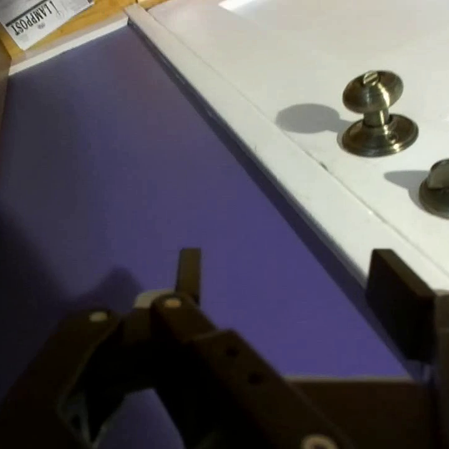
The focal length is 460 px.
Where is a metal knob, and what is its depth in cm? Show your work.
Position in the image: (381, 135)
Edges: (379, 70), (379, 156)
Apparent size = 156 − 70 = 86 px
Actual size ≈ 7.5 cm
Depth = focal length × actual size / apparent size = 460 × 7.5 / 86 = 40.1 cm
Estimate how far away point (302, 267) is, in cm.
34.3
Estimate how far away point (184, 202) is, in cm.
45.3
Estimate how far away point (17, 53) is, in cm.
110.6
